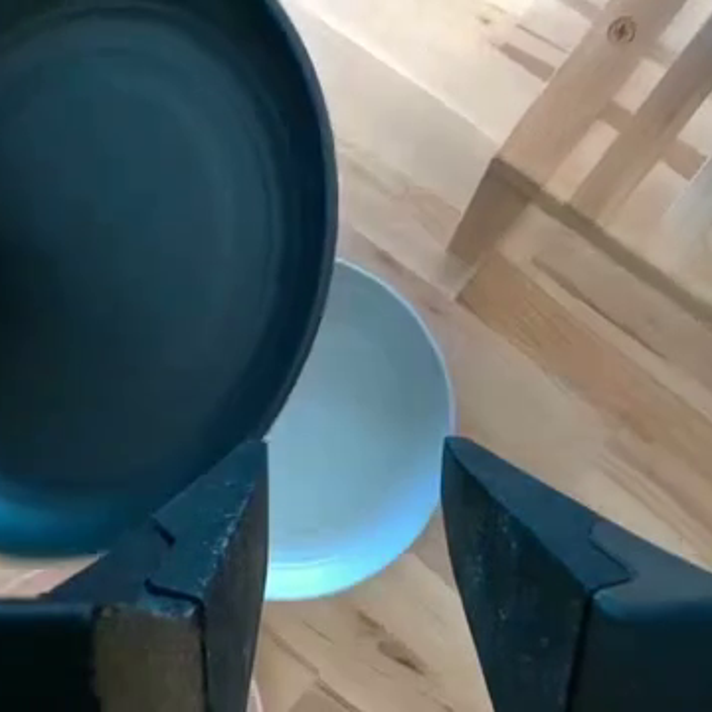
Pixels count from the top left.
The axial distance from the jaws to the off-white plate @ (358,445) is 0.24 m.
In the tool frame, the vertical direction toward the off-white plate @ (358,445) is down.
